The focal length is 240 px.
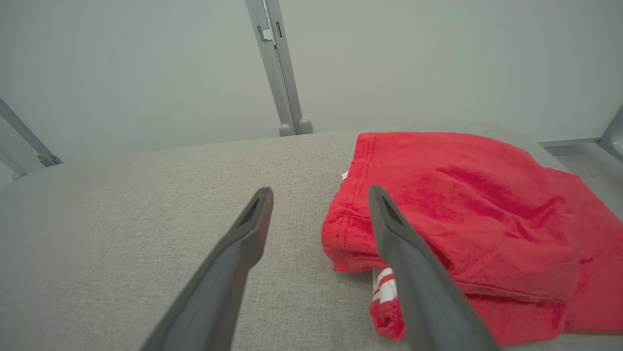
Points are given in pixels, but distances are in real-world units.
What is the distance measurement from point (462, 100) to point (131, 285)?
0.758 metres

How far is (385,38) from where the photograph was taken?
1.799 feet

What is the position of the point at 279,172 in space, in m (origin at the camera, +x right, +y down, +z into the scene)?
(-0.039, -0.003, 0.319)

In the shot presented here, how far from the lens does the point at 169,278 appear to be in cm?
22.8

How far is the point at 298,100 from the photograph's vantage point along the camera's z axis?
0.676 m

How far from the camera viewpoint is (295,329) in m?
0.180

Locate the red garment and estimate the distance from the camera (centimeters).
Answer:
(463, 195), 17.1 centimeters

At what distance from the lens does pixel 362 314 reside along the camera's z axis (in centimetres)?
18.0

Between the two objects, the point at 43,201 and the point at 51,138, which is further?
the point at 51,138

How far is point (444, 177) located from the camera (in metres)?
0.179

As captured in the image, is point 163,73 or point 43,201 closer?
point 43,201

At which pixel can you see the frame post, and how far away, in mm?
(280, 72), 622 mm

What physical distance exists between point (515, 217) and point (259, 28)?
597mm

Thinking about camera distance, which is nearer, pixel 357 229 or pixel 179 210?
pixel 357 229

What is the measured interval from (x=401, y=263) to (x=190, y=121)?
788mm

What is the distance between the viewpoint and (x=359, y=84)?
62.8 centimetres

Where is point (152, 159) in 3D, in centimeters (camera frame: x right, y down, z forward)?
(-26.7, -2.5, 40.8)

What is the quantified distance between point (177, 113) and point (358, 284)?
73.0 cm

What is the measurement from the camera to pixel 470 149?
19.9 centimetres
